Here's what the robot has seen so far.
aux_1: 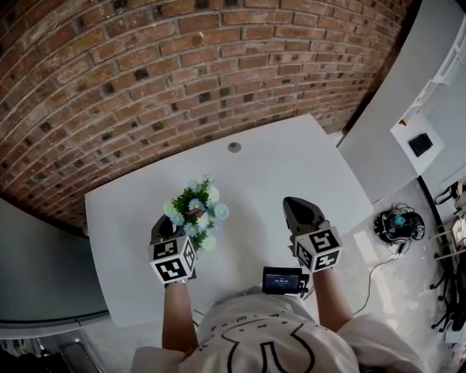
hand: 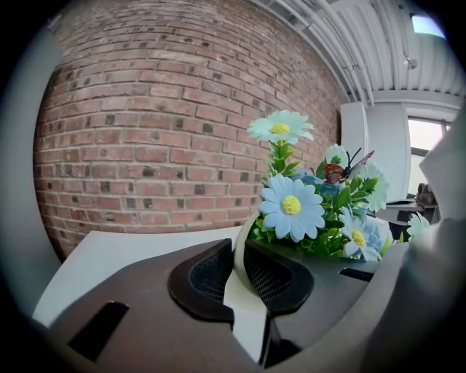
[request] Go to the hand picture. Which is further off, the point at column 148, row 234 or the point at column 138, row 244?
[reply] point at column 148, row 234
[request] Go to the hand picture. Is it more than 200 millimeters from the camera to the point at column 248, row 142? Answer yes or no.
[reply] Yes
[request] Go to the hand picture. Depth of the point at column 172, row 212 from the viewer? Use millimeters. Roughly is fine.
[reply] 386
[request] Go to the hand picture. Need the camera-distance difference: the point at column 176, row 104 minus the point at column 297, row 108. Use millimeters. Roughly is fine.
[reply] -248
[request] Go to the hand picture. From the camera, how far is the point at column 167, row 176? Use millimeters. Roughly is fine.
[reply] 354
